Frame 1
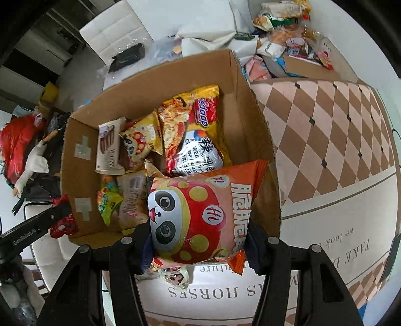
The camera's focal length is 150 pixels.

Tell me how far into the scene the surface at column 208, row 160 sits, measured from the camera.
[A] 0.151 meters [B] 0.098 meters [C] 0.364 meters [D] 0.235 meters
[D]
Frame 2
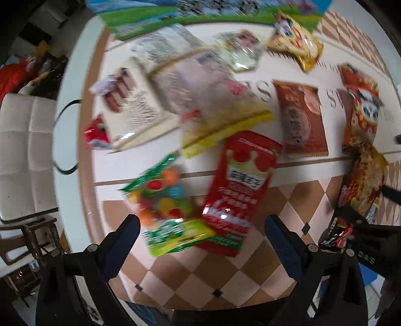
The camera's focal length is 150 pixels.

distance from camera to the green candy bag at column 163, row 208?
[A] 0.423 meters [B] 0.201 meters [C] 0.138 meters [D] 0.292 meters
[C]
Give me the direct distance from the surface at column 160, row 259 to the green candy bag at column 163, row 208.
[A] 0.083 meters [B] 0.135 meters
[A]
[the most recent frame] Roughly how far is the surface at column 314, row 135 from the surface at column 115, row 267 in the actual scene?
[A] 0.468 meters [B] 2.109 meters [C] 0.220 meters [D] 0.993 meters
[C]
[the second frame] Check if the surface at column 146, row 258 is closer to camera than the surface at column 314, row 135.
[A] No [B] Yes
[A]
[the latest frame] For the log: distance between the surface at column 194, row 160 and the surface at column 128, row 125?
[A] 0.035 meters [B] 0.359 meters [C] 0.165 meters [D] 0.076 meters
[D]
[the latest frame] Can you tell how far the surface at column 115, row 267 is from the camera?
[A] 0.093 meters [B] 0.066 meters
[B]
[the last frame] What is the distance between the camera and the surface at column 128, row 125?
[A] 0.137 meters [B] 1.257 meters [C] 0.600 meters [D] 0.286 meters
[A]
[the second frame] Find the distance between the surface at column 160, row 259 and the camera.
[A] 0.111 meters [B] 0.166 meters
[B]
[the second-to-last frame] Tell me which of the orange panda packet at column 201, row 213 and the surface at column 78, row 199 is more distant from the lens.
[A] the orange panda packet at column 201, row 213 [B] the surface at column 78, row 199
[B]
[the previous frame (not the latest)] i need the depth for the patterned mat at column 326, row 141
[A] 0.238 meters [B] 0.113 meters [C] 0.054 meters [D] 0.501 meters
[A]
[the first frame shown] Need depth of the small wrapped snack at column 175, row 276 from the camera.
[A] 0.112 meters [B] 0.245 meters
[B]
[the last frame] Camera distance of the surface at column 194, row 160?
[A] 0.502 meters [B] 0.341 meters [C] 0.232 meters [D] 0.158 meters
[D]
